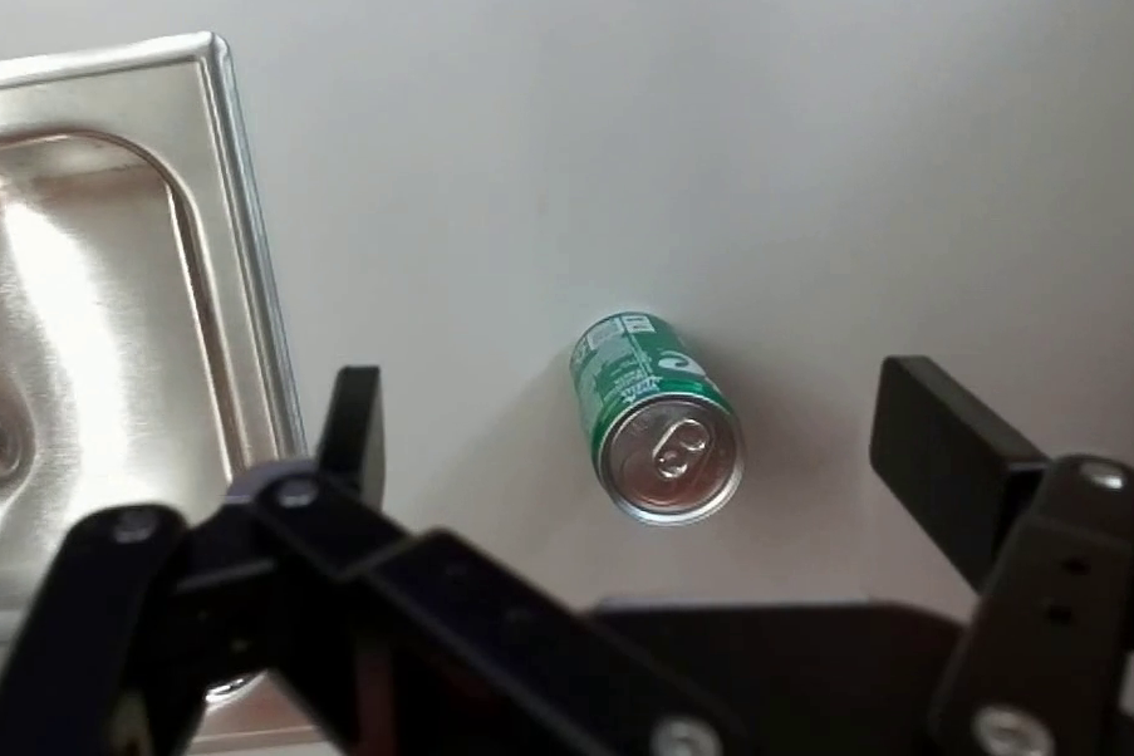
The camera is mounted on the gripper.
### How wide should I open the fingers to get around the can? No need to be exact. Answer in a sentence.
I'd say 53 millimetres.

